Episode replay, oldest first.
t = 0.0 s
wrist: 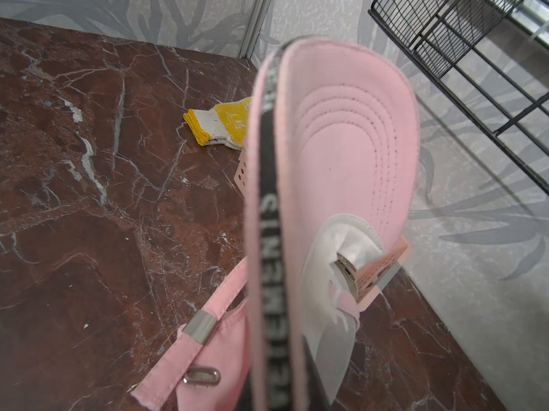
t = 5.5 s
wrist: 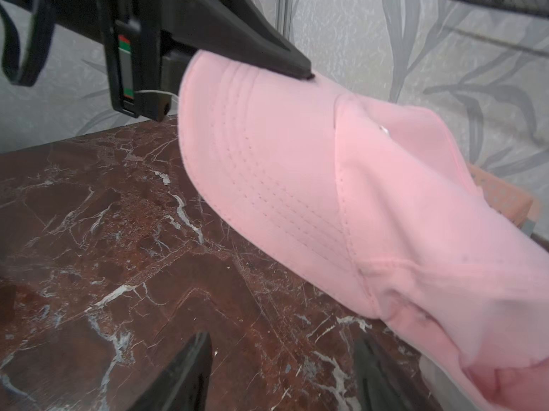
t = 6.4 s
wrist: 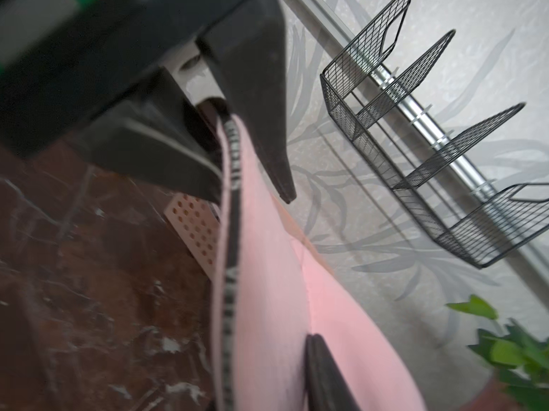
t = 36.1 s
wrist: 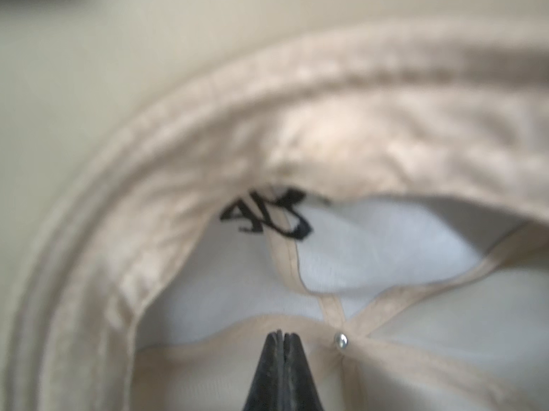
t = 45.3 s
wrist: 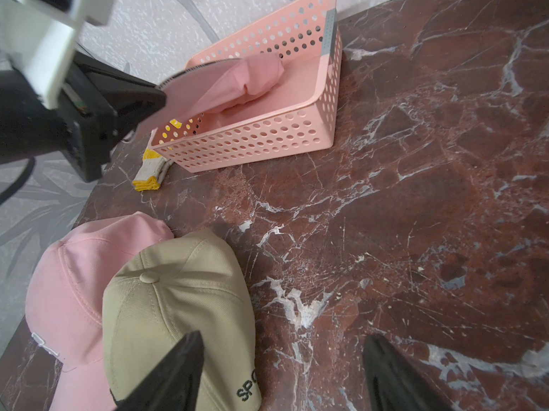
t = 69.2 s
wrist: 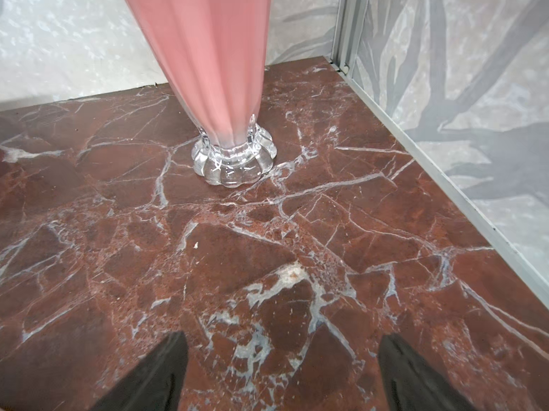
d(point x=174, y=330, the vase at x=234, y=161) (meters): 0.146
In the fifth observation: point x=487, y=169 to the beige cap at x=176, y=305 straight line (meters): 0.300
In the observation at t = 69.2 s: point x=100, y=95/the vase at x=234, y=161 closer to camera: vase at x=234, y=161
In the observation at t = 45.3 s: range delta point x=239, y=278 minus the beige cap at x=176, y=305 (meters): 0.040
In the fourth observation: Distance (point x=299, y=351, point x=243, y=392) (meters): 0.056
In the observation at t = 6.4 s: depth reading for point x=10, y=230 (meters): 0.228
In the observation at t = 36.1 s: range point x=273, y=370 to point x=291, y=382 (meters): 0.007
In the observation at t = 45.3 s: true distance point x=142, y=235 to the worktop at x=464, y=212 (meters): 0.385
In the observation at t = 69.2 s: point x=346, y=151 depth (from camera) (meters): 0.276
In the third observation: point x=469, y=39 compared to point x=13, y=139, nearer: point x=13, y=139
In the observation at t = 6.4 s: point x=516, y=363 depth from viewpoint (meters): 0.231
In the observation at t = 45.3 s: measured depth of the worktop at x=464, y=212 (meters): 0.207
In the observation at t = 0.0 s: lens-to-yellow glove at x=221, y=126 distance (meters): 0.484
